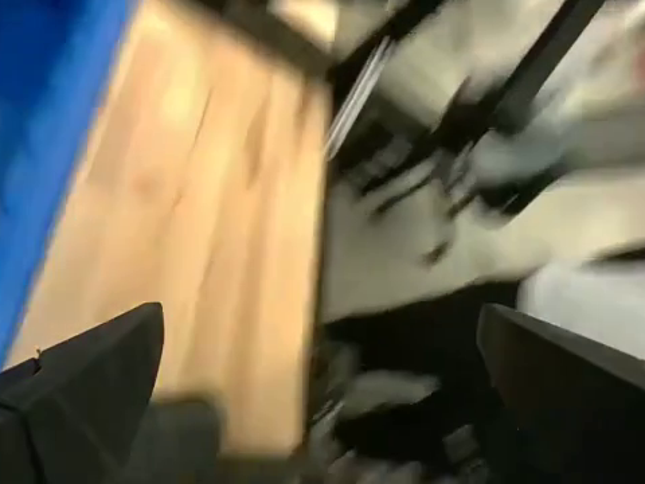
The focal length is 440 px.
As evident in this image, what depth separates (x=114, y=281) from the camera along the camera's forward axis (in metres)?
0.39

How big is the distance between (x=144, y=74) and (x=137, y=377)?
478mm

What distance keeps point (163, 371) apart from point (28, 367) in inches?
14.02

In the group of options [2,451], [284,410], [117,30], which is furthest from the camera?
[284,410]

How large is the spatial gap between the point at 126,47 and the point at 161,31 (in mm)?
63

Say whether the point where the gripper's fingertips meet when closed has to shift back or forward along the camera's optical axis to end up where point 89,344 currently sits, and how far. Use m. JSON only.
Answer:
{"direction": "back", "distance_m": 0.034}

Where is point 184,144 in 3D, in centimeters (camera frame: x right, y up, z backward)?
(-15.8, 11.1, -48.5)

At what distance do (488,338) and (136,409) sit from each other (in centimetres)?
8.1

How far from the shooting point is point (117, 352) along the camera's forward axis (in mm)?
79

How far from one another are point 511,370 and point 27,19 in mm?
500

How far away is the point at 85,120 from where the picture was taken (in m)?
0.27

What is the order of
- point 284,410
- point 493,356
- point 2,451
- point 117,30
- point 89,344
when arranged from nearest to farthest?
point 2,451 → point 89,344 → point 493,356 → point 117,30 → point 284,410

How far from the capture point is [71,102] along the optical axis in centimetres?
26.4

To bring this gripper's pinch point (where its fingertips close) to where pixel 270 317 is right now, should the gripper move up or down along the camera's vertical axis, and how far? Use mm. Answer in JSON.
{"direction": "down", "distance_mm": 67}

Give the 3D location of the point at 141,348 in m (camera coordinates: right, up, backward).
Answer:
(-0.038, -0.023, -0.089)

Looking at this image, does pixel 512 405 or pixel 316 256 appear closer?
pixel 512 405

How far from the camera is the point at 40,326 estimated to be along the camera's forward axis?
1.116ft

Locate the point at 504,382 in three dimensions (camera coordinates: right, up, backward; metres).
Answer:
(0.040, -0.031, -0.100)

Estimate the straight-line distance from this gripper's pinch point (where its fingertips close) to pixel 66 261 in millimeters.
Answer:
345

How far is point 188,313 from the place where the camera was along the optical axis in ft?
1.41

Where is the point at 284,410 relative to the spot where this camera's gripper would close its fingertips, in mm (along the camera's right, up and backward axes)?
(-43, -162, -357)

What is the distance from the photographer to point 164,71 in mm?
499

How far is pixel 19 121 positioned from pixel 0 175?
0.06m

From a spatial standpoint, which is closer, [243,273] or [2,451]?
[2,451]

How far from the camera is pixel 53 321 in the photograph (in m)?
0.35

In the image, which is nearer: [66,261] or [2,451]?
[2,451]

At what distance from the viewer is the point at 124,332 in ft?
0.27
